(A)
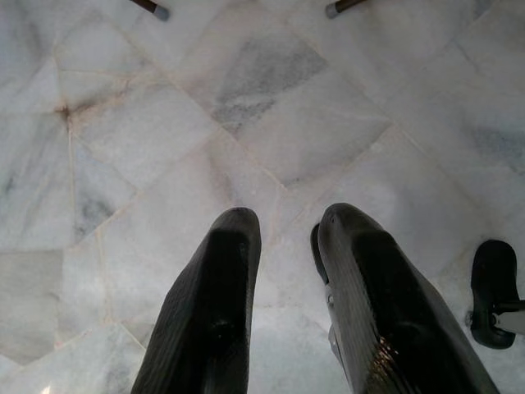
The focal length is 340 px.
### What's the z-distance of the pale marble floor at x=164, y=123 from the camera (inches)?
28.6 in.

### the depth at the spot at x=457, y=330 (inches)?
About 2.5 in from the camera.

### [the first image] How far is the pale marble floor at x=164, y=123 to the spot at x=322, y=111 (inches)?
I get 13.6 in.

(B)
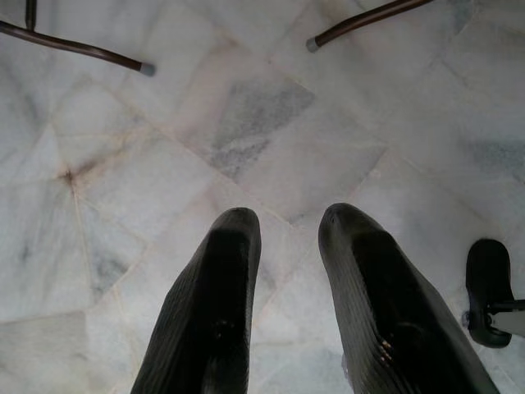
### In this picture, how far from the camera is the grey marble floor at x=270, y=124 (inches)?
27.9 in, roughly.

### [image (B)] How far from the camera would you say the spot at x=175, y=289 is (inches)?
The camera is 3.0 in from the spot at x=175, y=289.

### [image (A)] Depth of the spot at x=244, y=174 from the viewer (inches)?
Approximately 27.3 in.

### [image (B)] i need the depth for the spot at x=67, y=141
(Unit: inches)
About 31.8 in.

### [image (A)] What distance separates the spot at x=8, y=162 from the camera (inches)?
About 30.7 in from the camera.

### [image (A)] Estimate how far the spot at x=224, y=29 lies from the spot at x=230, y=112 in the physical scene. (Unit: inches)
Roughly 7.4 in.

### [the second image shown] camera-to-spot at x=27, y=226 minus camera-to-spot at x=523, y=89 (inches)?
The gap is 6.7 in.

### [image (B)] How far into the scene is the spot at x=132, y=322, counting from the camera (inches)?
29.2 in or so.

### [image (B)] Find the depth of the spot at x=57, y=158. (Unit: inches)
That's 31.8 in.

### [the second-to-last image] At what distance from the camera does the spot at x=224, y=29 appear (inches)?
Its depth is about 28.4 in.

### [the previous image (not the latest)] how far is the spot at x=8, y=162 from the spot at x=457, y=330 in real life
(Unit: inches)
It's about 38.2 in.

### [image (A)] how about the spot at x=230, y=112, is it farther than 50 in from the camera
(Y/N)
N

